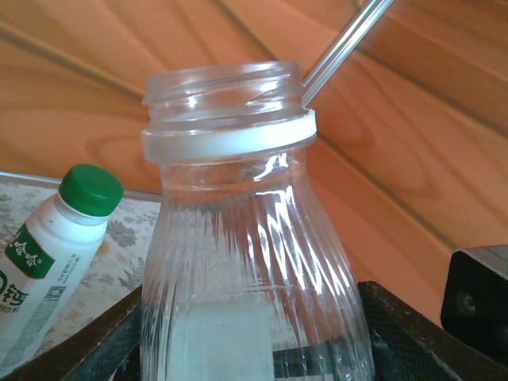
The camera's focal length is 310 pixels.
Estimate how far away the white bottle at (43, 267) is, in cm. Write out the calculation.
True span ≈ 5.5 cm
Edge pixels: (7, 246), (75, 287)
Span in pixels = sqrt((75 - 7)^2 + (287 - 246)^2) = 79 px
Depth = focal length * true span / span in pixels = 310 * 5.5 / 79 = 21.6 cm
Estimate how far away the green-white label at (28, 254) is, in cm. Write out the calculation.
True span ≈ 3.4 cm
Edge pixels: (13, 237), (45, 274)
Span in pixels = sqrt((45 - 13)^2 + (274 - 237)^2) = 49 px
Depth = focal length * true span / span in pixels = 310 * 3.4 / 49 = 21.5 cm
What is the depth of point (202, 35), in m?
0.516
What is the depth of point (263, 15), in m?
0.555
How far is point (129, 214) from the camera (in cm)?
56.6
